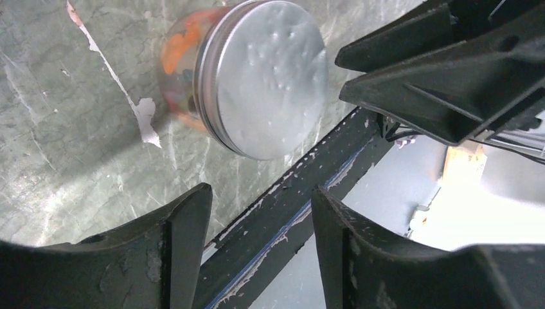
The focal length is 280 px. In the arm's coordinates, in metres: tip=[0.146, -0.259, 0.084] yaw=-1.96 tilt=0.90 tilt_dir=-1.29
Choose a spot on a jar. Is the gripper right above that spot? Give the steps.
Jar: pixel (243, 65)
Spot straight below the gripper: (189, 152)
Error right in the image ≈ -0.005 m (as if seen from straight overhead; perspective puts the point's pixel right of the landing spot)
Error up in the image ≈ 0.063 m
Image right, in the arm's axes = (cos(yaw), sin(yaw)) = (cos(-1.96), sin(-1.96)) = (-0.379, -0.925)
Image up, in the arm's axes = (-sin(yaw), cos(yaw)) = (0.925, -0.379)
Move = error right × image right + error up × image up = -0.005 × (-0.379, -0.925) + 0.063 × (0.925, -0.379) = (0.060, -0.019) m
New position = tip + move = (0.146, -0.259) + (0.060, -0.019) = (0.206, -0.278) m
Length of the move = √(0.060² + (-0.019)²) = 0.063 m
Lined up (within 0.02 m)? 0.063 ≥ 0.02, so no
